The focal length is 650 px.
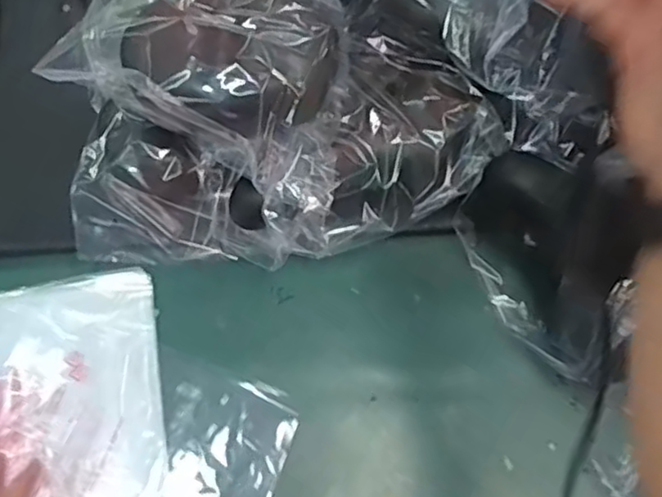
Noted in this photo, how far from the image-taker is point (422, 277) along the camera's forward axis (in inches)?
27.05

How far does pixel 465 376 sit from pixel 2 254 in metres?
0.495

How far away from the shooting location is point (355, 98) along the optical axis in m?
0.624

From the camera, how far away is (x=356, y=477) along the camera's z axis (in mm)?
625

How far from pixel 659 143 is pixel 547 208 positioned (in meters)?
0.367

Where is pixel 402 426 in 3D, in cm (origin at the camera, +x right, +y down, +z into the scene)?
(6.5, 17.1, 64.4)

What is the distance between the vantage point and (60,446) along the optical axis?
59.3 centimetres

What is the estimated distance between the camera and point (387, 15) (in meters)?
0.608

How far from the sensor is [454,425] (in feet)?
2.141

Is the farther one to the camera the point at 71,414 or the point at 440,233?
the point at 440,233

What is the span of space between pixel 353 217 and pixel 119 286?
0.252m

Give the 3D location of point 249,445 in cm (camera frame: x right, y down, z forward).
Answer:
(-8.1, 18.7, 62.4)

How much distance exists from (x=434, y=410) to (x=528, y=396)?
8.8cm

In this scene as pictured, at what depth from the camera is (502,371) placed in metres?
0.660

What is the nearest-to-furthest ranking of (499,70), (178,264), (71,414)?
(499,70) → (71,414) → (178,264)

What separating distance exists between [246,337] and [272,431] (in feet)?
0.312

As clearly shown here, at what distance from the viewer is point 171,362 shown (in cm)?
64.1

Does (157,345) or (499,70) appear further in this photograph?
(157,345)

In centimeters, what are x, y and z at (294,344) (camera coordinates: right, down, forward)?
(-4.0, 9.7, 66.7)

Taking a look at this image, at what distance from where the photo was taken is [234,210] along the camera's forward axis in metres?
0.600

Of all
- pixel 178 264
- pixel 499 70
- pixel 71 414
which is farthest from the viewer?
pixel 178 264

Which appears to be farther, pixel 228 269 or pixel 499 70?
pixel 228 269

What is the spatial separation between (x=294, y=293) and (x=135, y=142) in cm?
22.4
